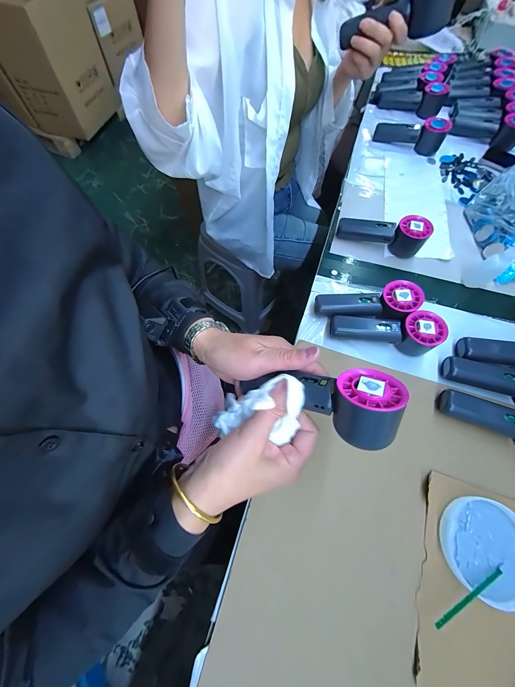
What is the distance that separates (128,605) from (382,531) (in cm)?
40.5

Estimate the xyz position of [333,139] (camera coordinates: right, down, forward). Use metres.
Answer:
(0.321, -0.864, 1.052)

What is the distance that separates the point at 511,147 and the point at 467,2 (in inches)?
31.71

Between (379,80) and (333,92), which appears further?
(379,80)

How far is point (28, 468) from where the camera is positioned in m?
0.160

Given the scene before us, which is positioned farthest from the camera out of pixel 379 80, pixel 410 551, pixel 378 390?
pixel 379 80

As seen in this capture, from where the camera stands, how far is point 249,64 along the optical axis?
1.424 ft

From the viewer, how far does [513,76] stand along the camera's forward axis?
2.129 feet

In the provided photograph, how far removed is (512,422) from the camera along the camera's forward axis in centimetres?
32.3

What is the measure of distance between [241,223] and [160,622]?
48.91 inches

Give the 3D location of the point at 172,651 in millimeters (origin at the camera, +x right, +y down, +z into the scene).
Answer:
(-259, 937, 755)

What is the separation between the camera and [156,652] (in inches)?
30.17

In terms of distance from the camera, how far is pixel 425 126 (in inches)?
22.41

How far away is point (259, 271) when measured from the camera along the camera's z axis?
737 millimetres

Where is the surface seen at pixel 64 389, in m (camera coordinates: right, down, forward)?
(-0.135, 0.032, 0.174)

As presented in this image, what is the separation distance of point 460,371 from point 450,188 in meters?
0.461

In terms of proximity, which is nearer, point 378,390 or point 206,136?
point 378,390

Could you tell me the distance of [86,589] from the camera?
0.678 ft

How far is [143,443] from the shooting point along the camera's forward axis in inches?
9.21

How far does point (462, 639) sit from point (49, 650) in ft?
1.762

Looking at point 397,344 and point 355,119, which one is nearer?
point 397,344

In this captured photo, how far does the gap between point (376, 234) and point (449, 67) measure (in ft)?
2.264

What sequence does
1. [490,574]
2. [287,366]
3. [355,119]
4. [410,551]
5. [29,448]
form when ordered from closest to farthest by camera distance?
[29,448] < [287,366] < [490,574] < [410,551] < [355,119]
